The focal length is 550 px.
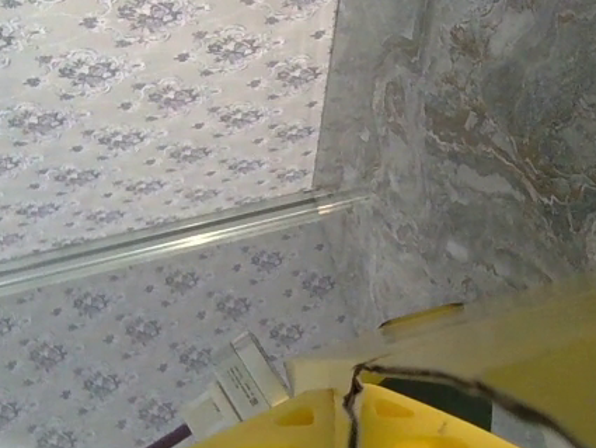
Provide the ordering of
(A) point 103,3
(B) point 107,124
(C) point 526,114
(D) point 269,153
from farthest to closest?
(D) point 269,153 → (B) point 107,124 → (A) point 103,3 → (C) point 526,114

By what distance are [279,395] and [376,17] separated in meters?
0.282

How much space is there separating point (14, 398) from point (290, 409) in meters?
0.801

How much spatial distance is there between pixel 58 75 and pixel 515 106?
402 mm

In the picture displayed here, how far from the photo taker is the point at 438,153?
34.9 centimetres

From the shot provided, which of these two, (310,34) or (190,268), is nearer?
(310,34)

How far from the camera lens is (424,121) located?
0.360 m

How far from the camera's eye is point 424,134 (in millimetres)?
365

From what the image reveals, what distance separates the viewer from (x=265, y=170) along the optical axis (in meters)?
0.754

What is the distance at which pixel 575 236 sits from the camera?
0.227m

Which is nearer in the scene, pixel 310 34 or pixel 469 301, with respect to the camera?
pixel 469 301

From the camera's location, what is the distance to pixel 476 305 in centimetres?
34.9

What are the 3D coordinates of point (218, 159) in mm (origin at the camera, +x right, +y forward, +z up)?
(-99, 692, 81)

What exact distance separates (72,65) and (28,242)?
36.2 centimetres

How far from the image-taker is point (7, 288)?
80.8 centimetres

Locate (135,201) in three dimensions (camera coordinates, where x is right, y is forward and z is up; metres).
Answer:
(-0.213, 0.738, 0.030)

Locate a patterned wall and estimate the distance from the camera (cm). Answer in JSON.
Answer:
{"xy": [98, 11], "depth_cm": 43.8}

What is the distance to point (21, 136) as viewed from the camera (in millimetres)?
555
